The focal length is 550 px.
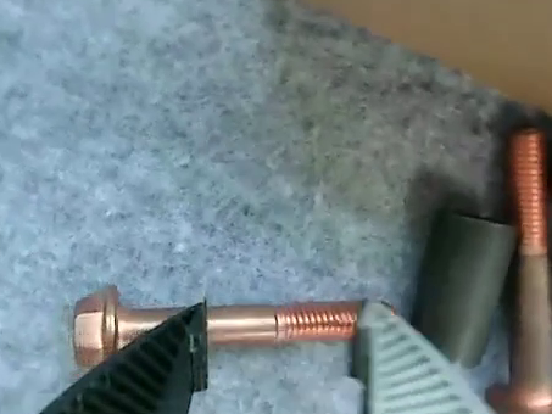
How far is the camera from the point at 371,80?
0.428 ft

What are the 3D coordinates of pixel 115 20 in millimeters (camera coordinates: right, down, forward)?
(-35, -40, 119)

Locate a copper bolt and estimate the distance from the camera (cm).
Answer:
(212, 325), 12.4 cm

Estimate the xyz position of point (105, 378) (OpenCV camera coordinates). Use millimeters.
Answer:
(-30, 31, 95)

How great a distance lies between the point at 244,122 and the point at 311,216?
0.027 m

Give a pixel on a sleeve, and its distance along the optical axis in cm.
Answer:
[466, 287], 12.4 cm

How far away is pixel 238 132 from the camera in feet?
0.413

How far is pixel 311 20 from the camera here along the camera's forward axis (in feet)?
0.416

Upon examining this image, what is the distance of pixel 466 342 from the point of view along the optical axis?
125 millimetres

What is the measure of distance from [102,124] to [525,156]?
3.79 inches

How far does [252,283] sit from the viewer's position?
0.131 metres

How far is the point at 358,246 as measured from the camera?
0.134 meters

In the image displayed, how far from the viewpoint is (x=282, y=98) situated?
127 mm

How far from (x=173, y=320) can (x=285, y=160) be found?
1.77 inches

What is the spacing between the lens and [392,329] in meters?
0.115

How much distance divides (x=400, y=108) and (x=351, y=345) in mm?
58
